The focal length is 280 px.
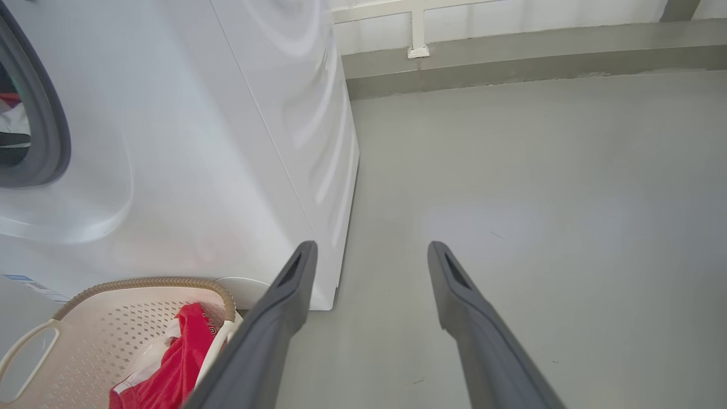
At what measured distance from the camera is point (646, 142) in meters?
0.59

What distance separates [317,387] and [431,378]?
0.16 metres

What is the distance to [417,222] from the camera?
56.1cm

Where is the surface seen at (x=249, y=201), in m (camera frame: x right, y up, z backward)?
(-0.104, 0.024, -0.255)

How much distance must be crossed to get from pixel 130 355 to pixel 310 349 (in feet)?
1.00

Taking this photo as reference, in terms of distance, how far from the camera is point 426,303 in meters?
0.45

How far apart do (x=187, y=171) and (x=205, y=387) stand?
0.23 meters

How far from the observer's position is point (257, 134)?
24.1 centimetres

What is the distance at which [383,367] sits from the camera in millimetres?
393

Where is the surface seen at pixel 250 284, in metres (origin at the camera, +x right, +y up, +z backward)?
(-0.155, -0.078, -0.384)

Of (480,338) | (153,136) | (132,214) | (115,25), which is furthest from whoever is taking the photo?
(132,214)

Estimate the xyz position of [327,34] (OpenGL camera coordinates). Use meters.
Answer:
(-0.060, 0.327, -0.467)

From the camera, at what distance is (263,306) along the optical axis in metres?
0.08

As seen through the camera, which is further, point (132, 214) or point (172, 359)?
point (172, 359)

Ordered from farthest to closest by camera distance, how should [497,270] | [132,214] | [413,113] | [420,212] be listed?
[413,113]
[420,212]
[497,270]
[132,214]

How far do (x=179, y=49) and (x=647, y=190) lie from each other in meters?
0.74

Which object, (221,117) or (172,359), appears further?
(172,359)

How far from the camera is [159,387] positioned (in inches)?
13.75

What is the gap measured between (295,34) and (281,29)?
0.04 meters

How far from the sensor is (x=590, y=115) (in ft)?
2.27

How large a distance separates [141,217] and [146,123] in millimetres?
130

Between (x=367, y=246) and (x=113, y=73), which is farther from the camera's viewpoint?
(x=367, y=246)

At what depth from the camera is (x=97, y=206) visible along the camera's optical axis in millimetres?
308
